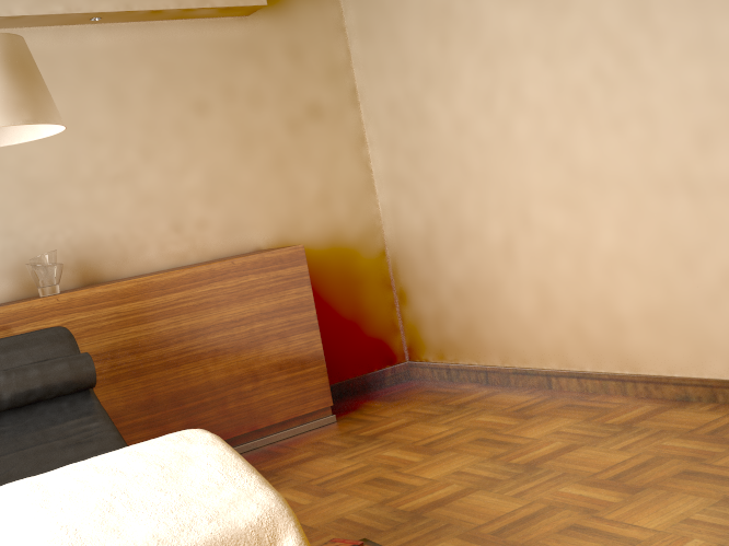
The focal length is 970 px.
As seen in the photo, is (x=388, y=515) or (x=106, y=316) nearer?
(x=388, y=515)

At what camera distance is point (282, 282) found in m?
4.75

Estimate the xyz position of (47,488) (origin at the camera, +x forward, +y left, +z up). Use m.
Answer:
(2.43, 0.77, -0.52)

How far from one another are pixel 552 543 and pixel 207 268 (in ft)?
7.46

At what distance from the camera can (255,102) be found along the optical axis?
17.0 feet

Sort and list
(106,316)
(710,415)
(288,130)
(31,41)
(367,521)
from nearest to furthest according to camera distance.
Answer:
(367,521) → (710,415) → (106,316) → (31,41) → (288,130)

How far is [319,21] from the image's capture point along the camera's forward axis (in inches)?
214

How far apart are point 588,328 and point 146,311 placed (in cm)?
200

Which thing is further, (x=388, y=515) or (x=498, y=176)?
(x=498, y=176)

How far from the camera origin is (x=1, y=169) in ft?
14.7

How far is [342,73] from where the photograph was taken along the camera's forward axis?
5509mm

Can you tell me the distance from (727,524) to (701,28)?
1867 mm

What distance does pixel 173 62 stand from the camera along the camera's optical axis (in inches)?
195

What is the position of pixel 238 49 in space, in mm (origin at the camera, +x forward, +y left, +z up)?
(5152, 685, 1208)

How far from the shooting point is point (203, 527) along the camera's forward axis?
231 cm

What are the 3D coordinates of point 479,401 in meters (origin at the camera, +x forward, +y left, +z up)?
(4.75, -0.56, -0.61)

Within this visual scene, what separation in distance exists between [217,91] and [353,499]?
244cm

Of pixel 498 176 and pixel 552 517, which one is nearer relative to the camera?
pixel 552 517

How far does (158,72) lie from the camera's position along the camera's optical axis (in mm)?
4899

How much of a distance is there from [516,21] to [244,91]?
1566 mm

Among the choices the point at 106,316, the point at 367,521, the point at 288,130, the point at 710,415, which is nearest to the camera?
the point at 367,521

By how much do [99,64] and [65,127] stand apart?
2153 mm

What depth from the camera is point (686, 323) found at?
13.0 ft
